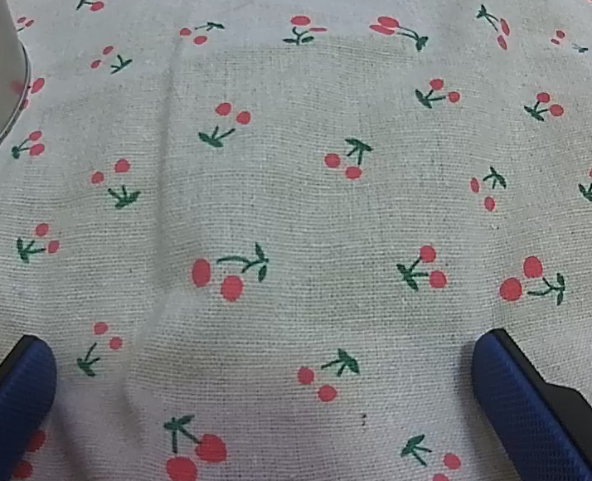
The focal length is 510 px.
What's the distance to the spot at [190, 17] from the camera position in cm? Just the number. 14.7
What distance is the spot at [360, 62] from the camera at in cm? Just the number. 13.9
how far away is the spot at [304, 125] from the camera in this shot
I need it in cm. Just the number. 12.9
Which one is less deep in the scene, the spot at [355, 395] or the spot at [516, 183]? spot at [355, 395]
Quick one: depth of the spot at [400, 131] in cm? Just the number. 13.1
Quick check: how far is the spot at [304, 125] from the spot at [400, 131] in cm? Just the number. 2.5
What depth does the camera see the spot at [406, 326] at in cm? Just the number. 11.2
